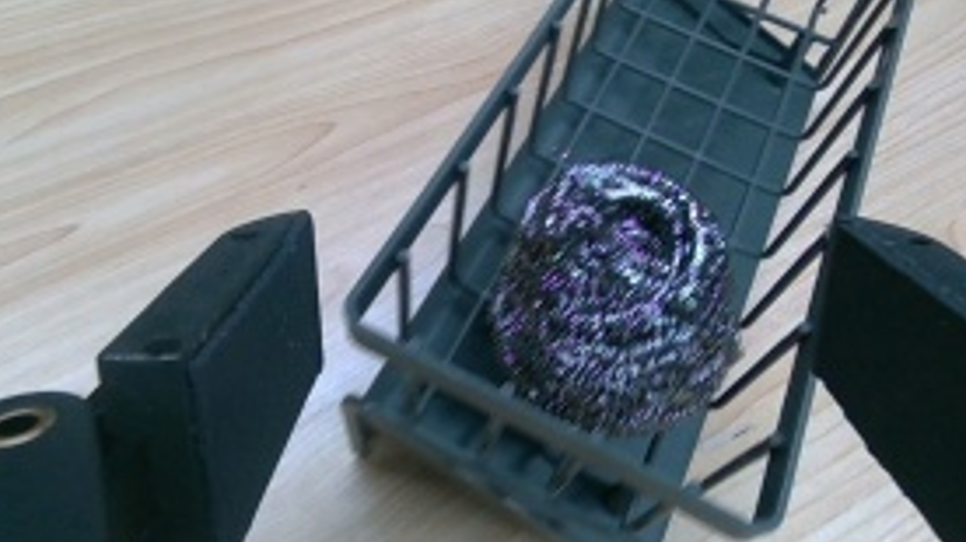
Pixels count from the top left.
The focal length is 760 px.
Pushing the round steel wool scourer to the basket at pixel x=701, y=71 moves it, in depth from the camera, farther
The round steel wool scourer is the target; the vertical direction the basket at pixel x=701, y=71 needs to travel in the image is down.
